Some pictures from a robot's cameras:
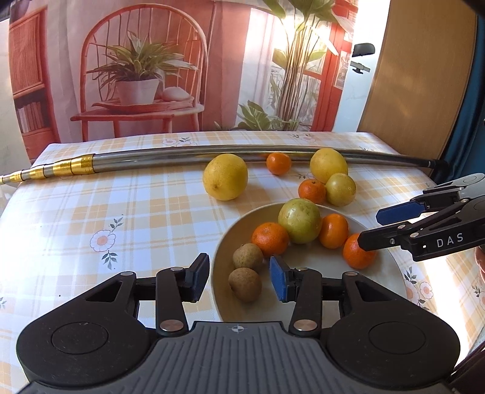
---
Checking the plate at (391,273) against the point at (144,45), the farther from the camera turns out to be the point at (144,45).
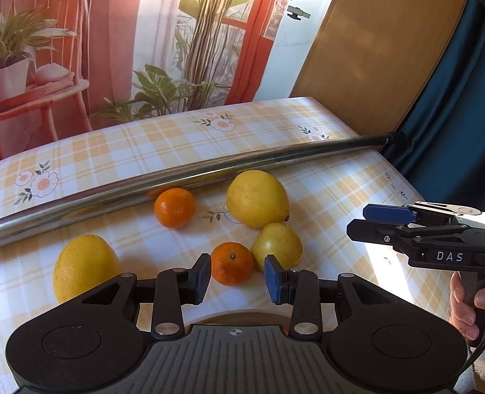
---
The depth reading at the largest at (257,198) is 0.210 meters.
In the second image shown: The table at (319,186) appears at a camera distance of 0.318 meters.
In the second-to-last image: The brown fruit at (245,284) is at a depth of 0.172 meters.
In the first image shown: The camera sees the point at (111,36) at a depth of 0.444 meters.
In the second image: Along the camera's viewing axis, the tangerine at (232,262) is 0.181 meters out.
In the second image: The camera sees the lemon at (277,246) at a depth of 0.190 meters.
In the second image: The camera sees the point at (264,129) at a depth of 0.378 meters.
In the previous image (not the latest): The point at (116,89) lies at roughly 0.566 meters from the camera.
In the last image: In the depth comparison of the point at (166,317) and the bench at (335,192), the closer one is the point at (166,317).
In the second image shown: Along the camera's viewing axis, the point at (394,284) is 0.243 meters out.
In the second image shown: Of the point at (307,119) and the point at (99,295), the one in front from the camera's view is the point at (99,295).
